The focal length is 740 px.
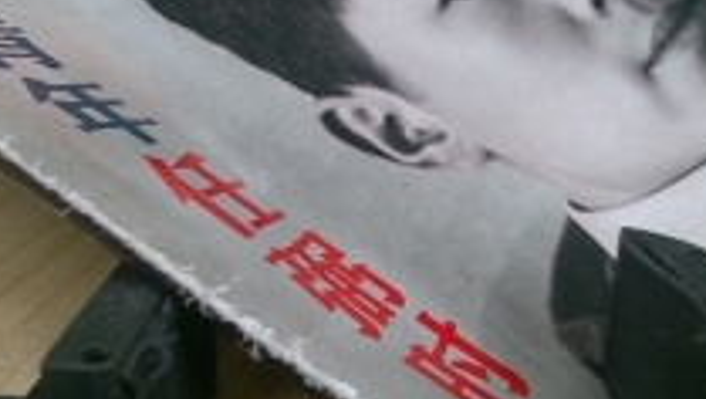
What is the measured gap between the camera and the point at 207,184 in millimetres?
100

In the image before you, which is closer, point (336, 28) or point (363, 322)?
point (363, 322)

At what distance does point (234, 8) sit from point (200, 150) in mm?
39

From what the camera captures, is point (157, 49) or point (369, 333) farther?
point (157, 49)

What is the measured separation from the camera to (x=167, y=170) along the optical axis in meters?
0.098

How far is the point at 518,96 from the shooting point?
0.132m

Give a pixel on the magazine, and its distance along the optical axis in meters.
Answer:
[332, 177], 0.112 meters

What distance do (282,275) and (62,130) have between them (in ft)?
0.113

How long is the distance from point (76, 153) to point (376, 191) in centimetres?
4.3

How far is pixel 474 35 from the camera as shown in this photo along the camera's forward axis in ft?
0.461

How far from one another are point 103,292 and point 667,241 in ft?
0.216

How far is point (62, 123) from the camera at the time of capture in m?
0.096

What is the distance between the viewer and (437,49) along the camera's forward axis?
0.448ft

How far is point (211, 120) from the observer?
11.4 cm

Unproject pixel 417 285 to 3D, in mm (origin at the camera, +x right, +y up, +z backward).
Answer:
(9, -12, -100)

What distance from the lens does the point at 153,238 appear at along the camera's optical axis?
0.082 meters

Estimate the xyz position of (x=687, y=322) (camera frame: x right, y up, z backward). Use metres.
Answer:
(0.036, -0.013, -0.078)
